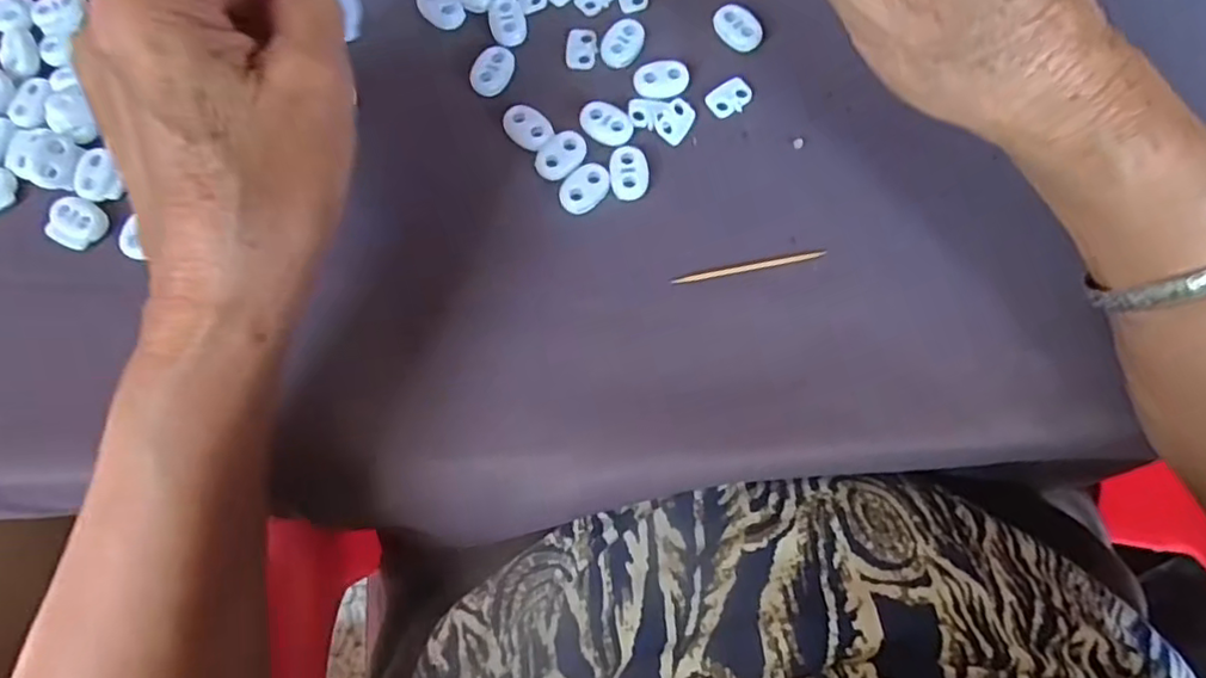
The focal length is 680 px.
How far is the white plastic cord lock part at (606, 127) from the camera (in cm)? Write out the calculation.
Opposite edges: (582, 108), (630, 138)
True size ≈ 2.3 cm
Size in the image = sqrt((630 - 582)^2 + (138 - 108)^2) = 57 px
Depth = focal length * true size / size in the image = 680 * 2.3 / 57 = 27.4 cm
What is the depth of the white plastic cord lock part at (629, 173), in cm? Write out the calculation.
Opposite edges: (629, 145), (629, 201)
True size ≈ 2.2 cm
Size in the image = 201 - 145 = 56 px
Depth = focal length * true size / size in the image = 680 * 2.2 / 56 = 26.7 cm
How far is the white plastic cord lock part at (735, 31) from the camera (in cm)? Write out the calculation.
Opposite edges: (718, 9), (757, 48)
True size ≈ 2.3 cm
Size in the image = sqrt((757 - 718)^2 + (48 - 9)^2) = 55 px
Depth = focal length * true size / size in the image = 680 * 2.3 / 55 = 28.4 cm
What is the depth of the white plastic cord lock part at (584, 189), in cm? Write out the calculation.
Opposite edges: (564, 208), (606, 168)
True size ≈ 2.3 cm
Size in the image = sqrt((606 - 564)^2 + (208 - 168)^2) = 58 px
Depth = focal length * true size / size in the image = 680 * 2.3 / 58 = 27.0 cm
